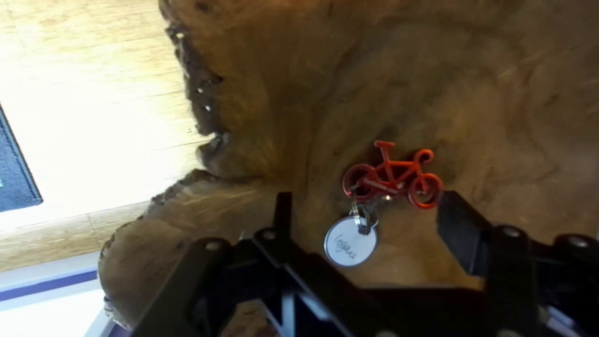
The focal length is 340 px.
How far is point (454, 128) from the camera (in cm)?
19.1
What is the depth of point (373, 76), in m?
0.18
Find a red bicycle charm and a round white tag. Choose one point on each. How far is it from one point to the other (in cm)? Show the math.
Red bicycle charm: pixel (365, 183), depth ≈ 18.3 cm
Round white tag: pixel (350, 246), depth ≈ 19.6 cm
Offset across the image ≈ 3.7 cm
Depth offset = 19.6 − 18.3 = 1.3 cm
Distance = √(offset across the image² + depth offset²) = √(3.7² + 1.3²) = 3.9 cm
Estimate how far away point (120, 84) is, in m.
0.89
